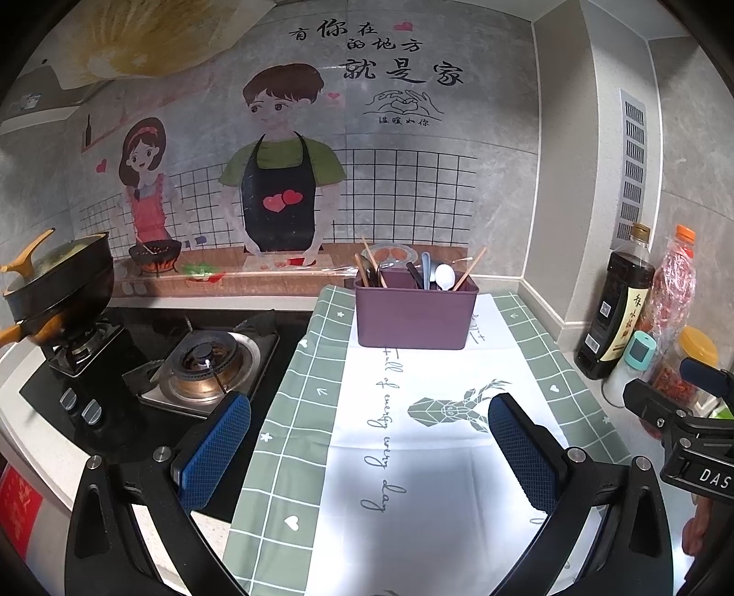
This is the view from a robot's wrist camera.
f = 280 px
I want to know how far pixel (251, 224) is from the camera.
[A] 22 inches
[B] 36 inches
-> A
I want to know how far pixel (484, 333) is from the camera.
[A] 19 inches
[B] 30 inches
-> A
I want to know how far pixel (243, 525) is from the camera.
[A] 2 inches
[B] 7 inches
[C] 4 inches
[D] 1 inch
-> B
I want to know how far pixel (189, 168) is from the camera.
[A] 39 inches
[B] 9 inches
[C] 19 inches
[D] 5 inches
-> C
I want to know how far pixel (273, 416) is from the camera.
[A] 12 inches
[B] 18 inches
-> A
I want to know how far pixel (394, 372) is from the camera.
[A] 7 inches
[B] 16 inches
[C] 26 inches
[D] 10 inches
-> B
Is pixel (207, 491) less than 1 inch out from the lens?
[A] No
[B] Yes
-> A
